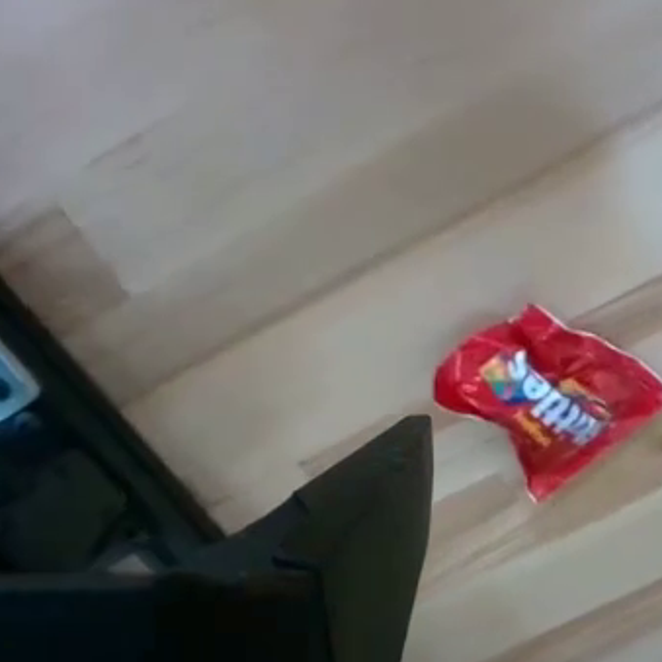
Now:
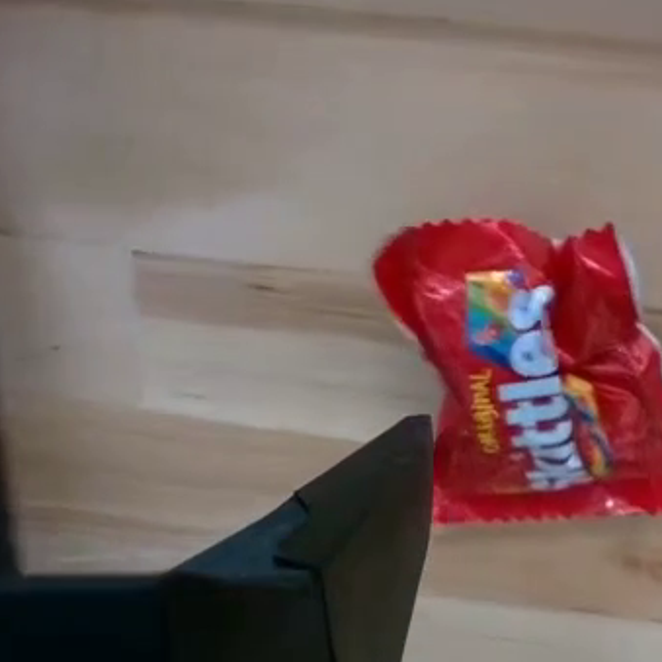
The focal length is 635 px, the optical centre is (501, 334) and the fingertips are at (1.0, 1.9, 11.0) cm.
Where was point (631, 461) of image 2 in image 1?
[620, 400]
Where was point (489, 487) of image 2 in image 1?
[559, 459]
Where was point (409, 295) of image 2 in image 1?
[459, 398]
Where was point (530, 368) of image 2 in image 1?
[538, 394]
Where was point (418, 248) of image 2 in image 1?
[449, 373]
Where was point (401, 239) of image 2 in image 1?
[438, 374]
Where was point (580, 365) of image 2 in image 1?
[561, 373]
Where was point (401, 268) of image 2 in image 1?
[447, 388]
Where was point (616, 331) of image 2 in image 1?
[568, 345]
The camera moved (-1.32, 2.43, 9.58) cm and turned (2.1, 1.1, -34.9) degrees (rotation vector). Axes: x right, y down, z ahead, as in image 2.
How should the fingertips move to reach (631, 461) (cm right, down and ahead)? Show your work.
Same point in image 1: (620, 400)
Lens distortion: small
With the camera's turn undone = (620, 400) rotated by (-2.1, -1.1, 34.9) degrees = (543, 475)
Parallax in x = 543 − 631 = -88 px
Pixels from centre = 543 − 501 = 42 px
Depth = (focal length × move right − pixels from centre × move ahead) ÷ parallax = (635 × (-1.32) − 42 × 9.58) ÷ (-88) = (-838.2 − 402.36) ÷ (-88) = -1240.56 ÷ (-88) = 14.1 cm
Right of the camera = (x − centre x) × depth ÷ focal length = (631 − 501) × 14.1 ÷ 635 = 2.9 cm
Down from the camera = (y − centre y) × depth ÷ focal length = (461 − 334) × 14.1 ÷ 635 = 2.8 cm
Offset = (right, down, depth) − fingertips = (2.9, 2.8, 14.1) − (1.0, 1.9, 11.0) = (1.9, 0.9, 3.1) cm
Between the fingers? no
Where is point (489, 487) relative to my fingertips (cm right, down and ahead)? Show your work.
Same point in image 1: (559, 459)
Lens distortion: small
With the camera's turn undone = (559, 459) rotated by (-2.1, -1.1, 34.9) degrees = (458, 489)
Parallax in x = 458 − 489 = -31 px
Pixels from centre = 458 − 501 = -43 px
Depth = (focal length × move right − pixels from centre × move ahead) ÷ parallax = (635 × (-1.32) − (-43) × 9.58) ÷ (-31) = (-838.2 − (-411.94)) ÷ (-31) = -426.26 ÷ (-31) = 13.8 cm
Right of the camera = (x − centre x) × depth ÷ focal length = (489 − 501) × 13.8 ÷ 635 = -0.3 cm
Down from the camera = (y − centre y) × depth ÷ focal length = (487 − 334) × 13.8 ÷ 635 = 3.3 cm
Offset = (right, down, depth) − fingertips = (-0.3, 3.3, 13.8) − (1.0, 1.9, 11.0) = (-1.3, 1.4, 2.8) cm
Between the fingers? no
